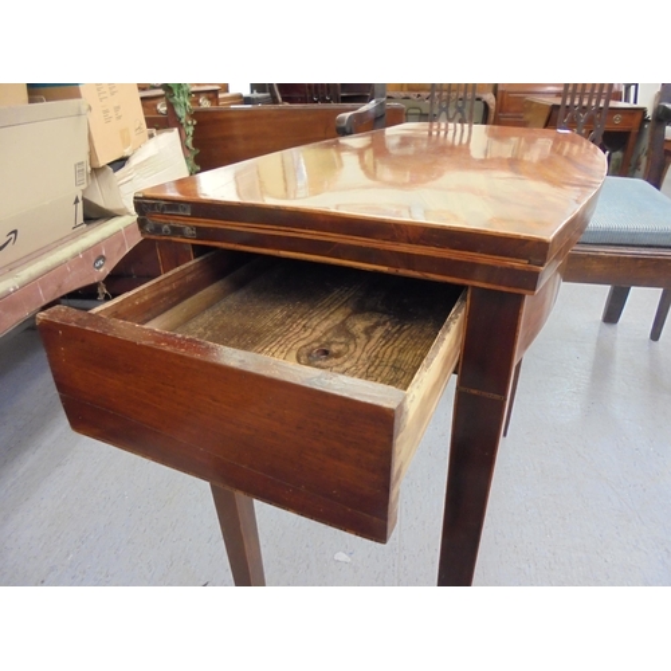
What's the depth of the foldover table top seen at <397, 203> in this frame? Reply in plain English.
I'd say 88.6 centimeters.
